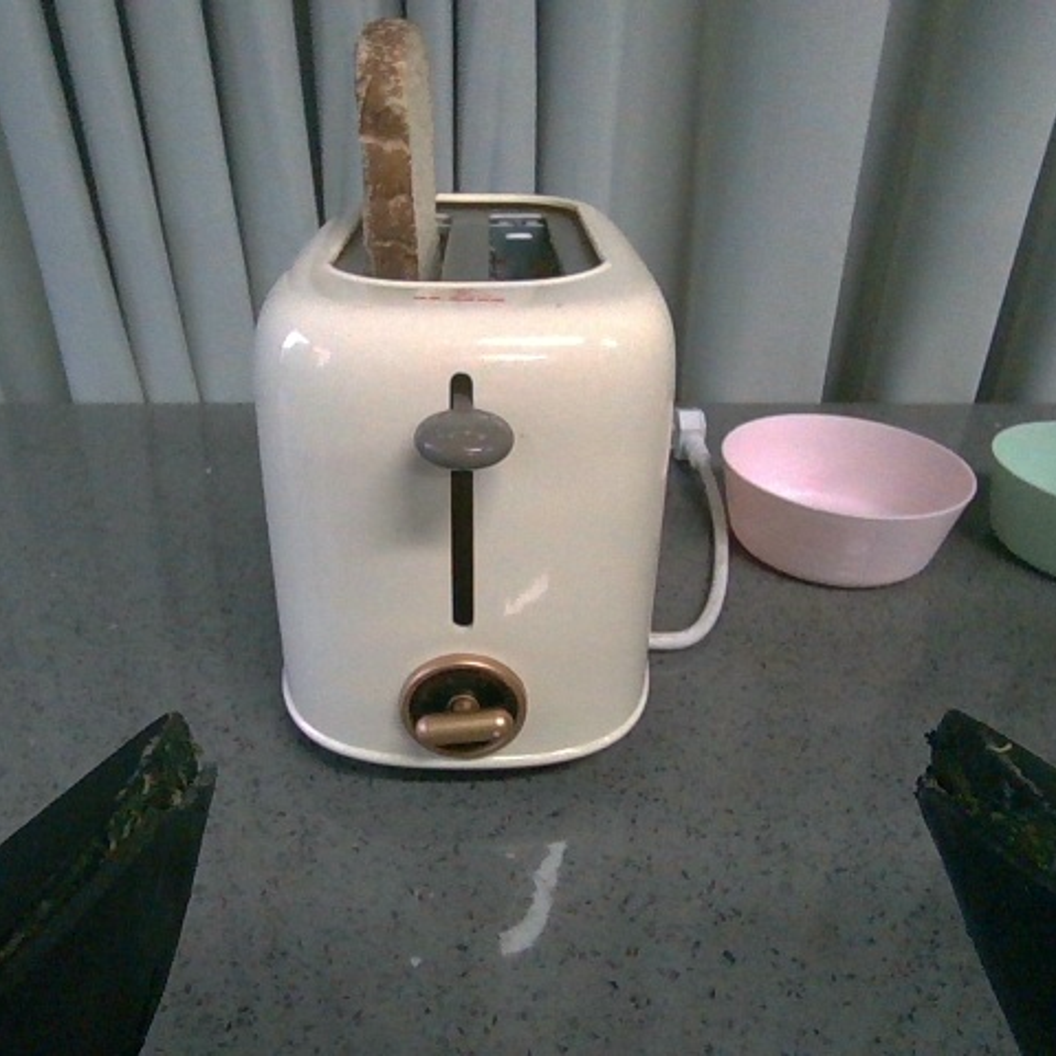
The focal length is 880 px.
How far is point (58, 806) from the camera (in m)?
0.08
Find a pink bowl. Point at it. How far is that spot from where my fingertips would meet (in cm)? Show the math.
Where the fingertips would meet: at (547, 725), depth ≈ 10.2 cm
Pink bowl: at (810, 478), depth ≈ 48.4 cm
Ahead = object depth − fingertip depth = 48.4 − 10.2 = 38.2 cm
Right of the fingertips ≈ 17.9 cm
Down from the fingertips ≈ -5.6 cm
Straight-line distance = √(ahead² + right² + down²) = √(38.2² + 17.9² + (-5.6)²) = 42.6 cm
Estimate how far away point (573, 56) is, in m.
0.50
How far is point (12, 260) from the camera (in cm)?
59.0
